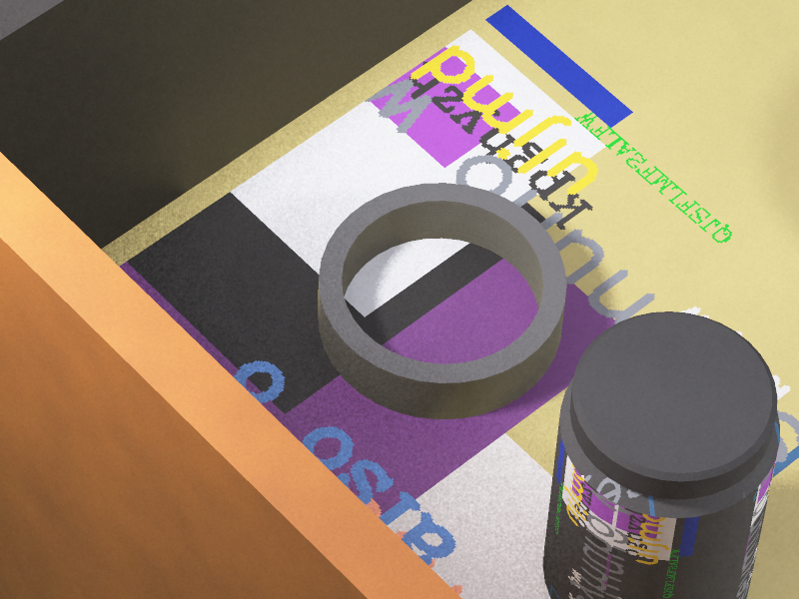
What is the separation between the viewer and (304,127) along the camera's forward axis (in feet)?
4.610

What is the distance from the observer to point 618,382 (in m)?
1.193

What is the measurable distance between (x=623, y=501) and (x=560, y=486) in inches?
1.49

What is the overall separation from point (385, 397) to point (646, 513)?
6.55 inches

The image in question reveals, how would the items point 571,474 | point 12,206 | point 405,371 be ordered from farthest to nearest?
point 405,371
point 571,474
point 12,206

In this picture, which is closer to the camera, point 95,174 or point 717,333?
point 717,333

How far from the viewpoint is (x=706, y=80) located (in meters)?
1.425

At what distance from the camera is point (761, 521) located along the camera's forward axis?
4.037 feet

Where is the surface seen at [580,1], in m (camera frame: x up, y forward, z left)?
(0.122, 1.447, -0.074)

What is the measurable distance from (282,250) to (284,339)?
0.042 m

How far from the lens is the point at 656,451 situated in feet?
3.861

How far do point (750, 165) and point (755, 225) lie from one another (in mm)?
30

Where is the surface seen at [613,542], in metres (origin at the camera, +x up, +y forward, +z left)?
(-0.083, 1.207, -0.073)

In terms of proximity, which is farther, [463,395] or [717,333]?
[463,395]

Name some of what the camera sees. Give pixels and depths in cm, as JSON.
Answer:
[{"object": "jar", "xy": [661, 463], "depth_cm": 117.4}]

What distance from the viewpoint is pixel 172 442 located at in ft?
3.410

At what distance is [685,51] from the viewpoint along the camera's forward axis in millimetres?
1434

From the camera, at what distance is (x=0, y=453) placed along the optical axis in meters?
1.170
